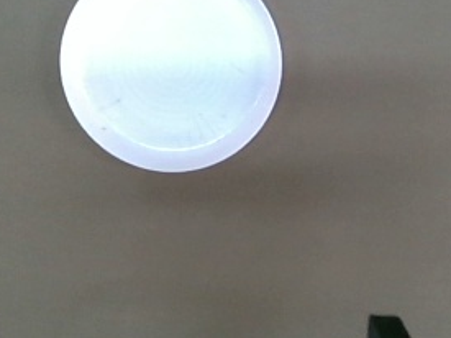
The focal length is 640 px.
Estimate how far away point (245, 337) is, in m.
0.60
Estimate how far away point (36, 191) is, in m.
0.57
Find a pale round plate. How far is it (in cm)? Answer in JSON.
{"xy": [171, 63], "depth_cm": 54.1}
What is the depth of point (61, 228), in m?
0.58
